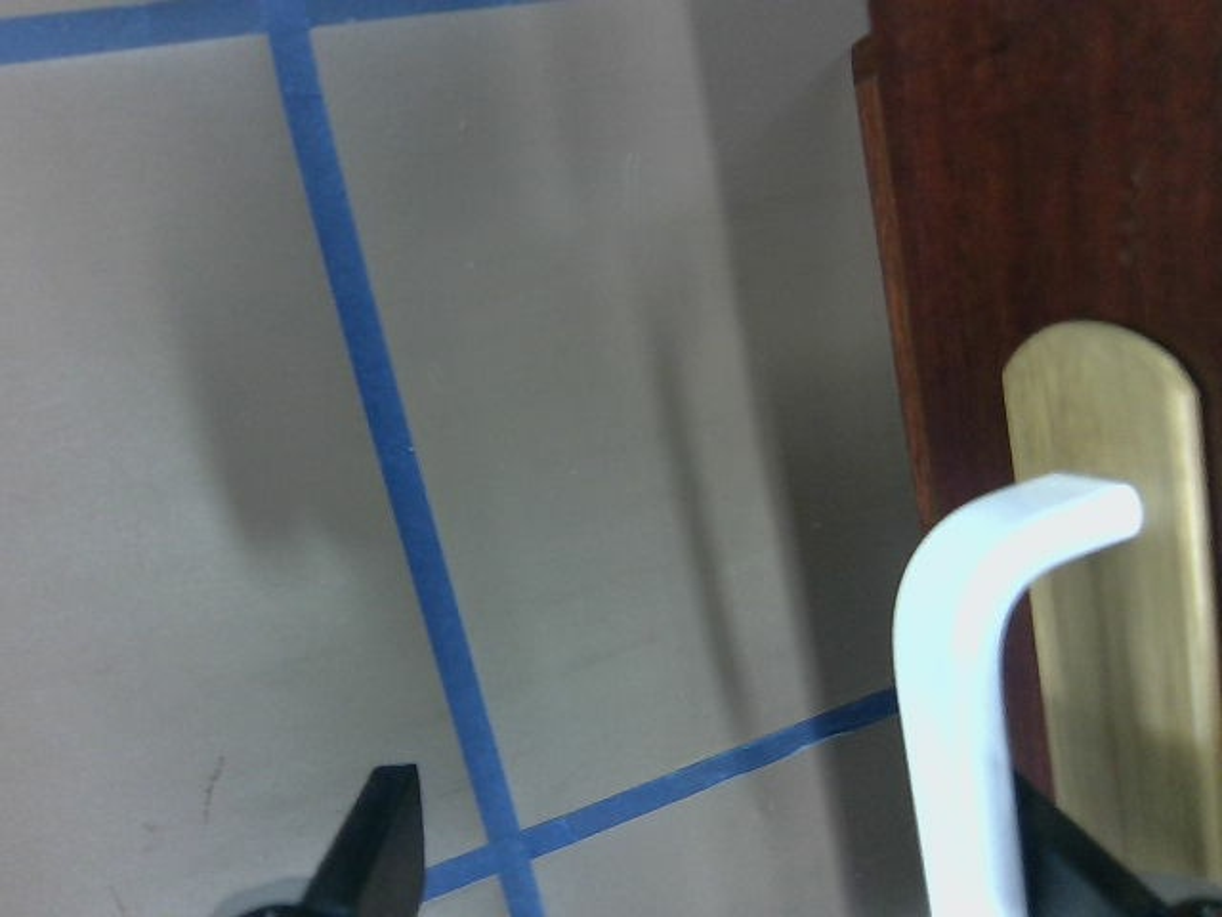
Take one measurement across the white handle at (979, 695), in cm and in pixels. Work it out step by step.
Actual size ≈ 6.5 cm
Endpoints: (926, 878), (1043, 478)
Size in the image = sqrt((1043 - 926)^2 + (878 - 478)^2) = 417 px
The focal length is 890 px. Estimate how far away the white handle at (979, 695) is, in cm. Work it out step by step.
Distance from the camera = focal length * actual size / size in the image = 890 * 6.5 / 417 = 13.9 cm
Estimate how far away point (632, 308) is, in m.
0.260
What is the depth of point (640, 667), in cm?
27.4
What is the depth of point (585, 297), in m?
0.255
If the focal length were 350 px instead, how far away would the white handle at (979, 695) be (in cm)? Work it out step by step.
Distance from the camera = focal length * actual size / size in the image = 350 * 6.5 / 417 = 5.5 cm
